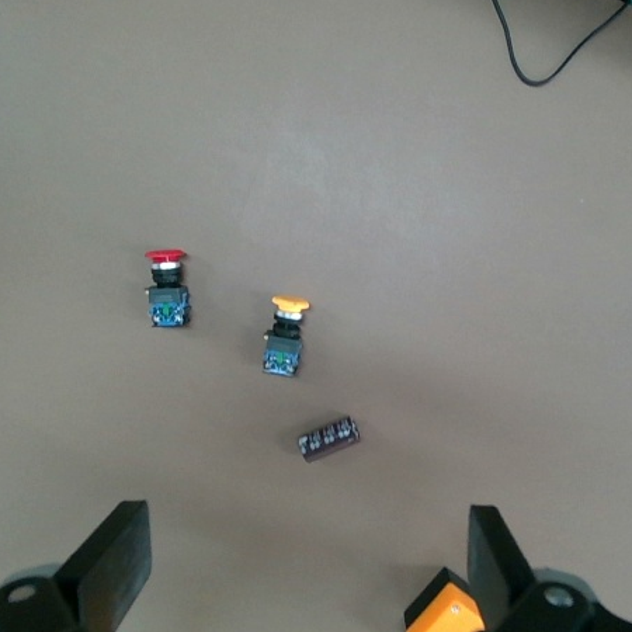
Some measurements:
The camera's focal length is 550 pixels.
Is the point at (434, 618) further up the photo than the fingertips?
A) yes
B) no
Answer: B
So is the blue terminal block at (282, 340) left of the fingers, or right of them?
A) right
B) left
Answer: B
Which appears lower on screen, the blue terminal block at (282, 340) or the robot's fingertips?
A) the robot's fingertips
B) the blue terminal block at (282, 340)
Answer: A
